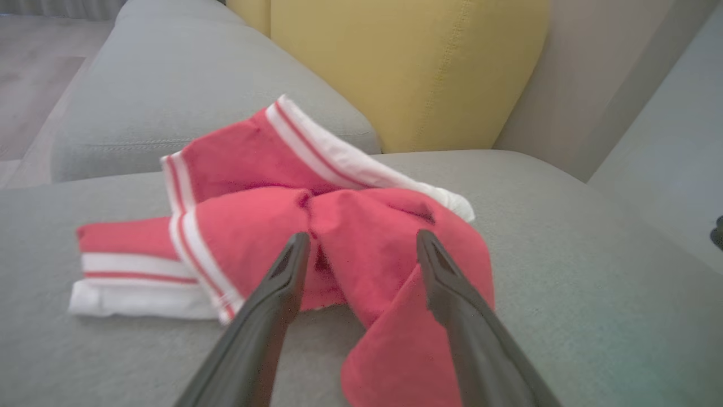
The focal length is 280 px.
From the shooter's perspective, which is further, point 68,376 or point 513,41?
point 513,41

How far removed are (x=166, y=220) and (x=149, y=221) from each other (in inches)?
0.44

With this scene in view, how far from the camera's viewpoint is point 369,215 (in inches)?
5.40

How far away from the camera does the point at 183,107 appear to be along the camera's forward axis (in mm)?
440

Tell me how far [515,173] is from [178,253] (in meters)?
0.48

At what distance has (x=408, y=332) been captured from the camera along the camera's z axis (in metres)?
0.12

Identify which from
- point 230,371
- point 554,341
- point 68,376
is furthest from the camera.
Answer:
point 554,341

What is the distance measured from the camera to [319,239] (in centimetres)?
13.4

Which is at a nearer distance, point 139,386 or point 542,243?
point 139,386

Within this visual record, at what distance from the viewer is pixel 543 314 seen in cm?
22.2

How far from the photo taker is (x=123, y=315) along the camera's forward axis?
0.15 m

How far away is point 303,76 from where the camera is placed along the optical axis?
0.71 m

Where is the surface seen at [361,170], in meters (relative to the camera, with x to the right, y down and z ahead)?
(0.000, -0.029, 0.177)

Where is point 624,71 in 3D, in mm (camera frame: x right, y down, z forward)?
(494, -270, 490)

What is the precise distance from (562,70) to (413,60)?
33.4 cm

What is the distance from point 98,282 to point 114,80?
1.734ft

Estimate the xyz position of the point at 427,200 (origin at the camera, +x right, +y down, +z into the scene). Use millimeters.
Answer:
(35, -8, 145)

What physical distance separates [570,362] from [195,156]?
0.968 feet

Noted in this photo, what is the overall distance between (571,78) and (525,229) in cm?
47.9

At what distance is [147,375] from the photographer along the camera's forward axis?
0.445 ft

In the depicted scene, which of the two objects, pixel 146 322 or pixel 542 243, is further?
pixel 542 243

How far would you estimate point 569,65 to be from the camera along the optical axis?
1.863ft

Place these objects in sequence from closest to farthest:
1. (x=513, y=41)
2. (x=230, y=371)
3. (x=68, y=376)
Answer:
1. (x=230, y=371)
2. (x=68, y=376)
3. (x=513, y=41)
